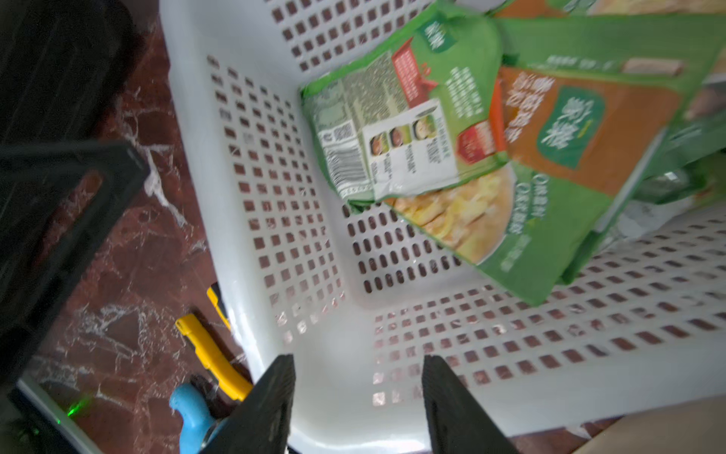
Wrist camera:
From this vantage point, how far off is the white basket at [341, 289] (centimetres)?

21

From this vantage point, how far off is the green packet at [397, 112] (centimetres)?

20

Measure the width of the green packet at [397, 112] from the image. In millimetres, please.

135

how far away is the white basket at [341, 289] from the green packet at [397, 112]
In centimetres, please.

14

